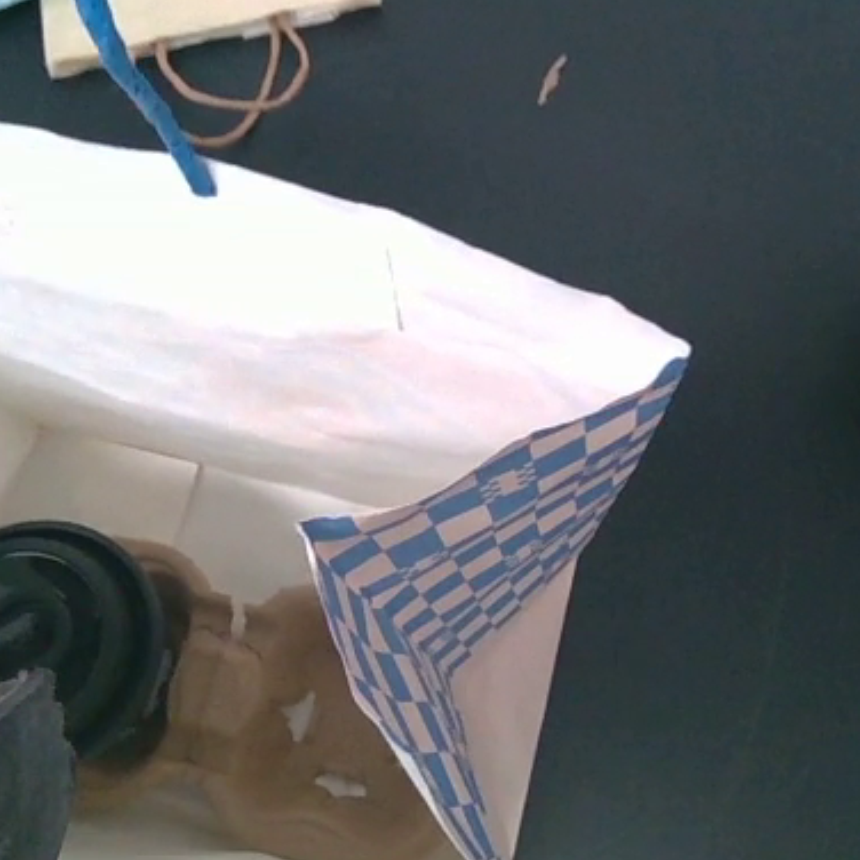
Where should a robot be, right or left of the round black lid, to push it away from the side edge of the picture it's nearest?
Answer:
left
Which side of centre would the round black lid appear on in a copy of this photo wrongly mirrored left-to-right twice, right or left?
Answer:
left
